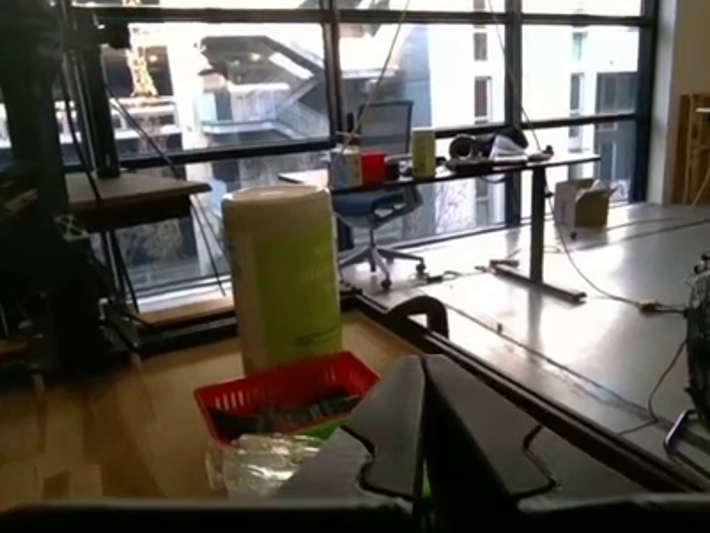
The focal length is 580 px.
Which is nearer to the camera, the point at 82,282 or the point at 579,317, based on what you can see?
the point at 82,282

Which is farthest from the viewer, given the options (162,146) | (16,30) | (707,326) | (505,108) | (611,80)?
(611,80)

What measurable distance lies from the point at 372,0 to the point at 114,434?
3.62 m

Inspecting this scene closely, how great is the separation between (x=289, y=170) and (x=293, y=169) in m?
0.03

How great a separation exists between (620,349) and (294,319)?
7.816 ft

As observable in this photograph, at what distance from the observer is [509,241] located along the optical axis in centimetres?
414.6

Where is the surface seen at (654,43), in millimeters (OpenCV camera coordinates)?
(2472, -1842, 4656)

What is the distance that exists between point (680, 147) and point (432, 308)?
15.925 ft

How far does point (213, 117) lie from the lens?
339.0 cm

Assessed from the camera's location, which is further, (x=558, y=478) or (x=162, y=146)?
(x=162, y=146)

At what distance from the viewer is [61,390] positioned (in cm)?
65.4

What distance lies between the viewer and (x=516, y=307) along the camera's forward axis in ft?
10.33

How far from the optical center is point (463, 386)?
8.8cm

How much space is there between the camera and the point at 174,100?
330.1 centimetres

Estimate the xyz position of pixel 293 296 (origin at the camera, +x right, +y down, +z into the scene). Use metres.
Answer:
(-0.057, 0.028, 0.541)

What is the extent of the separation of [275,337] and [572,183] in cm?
404.5

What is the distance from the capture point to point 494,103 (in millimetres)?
4138

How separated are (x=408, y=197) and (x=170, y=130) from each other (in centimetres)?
145.0

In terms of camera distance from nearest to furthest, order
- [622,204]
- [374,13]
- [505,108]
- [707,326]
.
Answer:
[707,326] → [374,13] → [505,108] → [622,204]

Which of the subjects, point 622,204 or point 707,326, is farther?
point 622,204

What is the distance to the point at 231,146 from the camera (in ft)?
11.33

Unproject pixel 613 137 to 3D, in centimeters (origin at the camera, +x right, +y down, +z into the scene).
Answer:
(215.2, -107.4, 470.4)

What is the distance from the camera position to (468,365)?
0.62 meters
